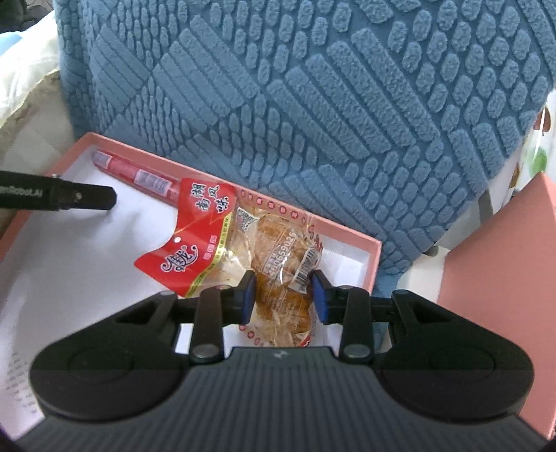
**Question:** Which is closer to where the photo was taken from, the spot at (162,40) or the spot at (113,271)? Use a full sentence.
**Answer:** Of the spot at (162,40) and the spot at (113,271), the camera is closer to the spot at (162,40).

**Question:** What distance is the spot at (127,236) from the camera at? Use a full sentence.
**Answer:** The camera depth at the spot at (127,236) is 18 centimeters.

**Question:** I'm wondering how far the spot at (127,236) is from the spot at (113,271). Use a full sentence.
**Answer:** The distance from the spot at (113,271) to the spot at (127,236) is 3 centimeters.

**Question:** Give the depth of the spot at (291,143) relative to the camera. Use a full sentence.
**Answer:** The spot at (291,143) is at a depth of 14 centimeters.

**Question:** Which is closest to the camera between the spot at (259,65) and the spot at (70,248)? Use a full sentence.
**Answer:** In this photo, of the spot at (259,65) and the spot at (70,248), the one closer to the camera is the spot at (259,65).

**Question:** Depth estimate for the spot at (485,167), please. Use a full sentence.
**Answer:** The depth of the spot at (485,167) is 10 centimeters.

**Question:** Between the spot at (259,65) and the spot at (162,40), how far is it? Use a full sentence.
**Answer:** The direct distance between the spot at (162,40) and the spot at (259,65) works out to 7 centimeters.

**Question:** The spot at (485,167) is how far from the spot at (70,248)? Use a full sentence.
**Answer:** distance from the spot at (70,248) to the spot at (485,167) is roughly 29 centimeters

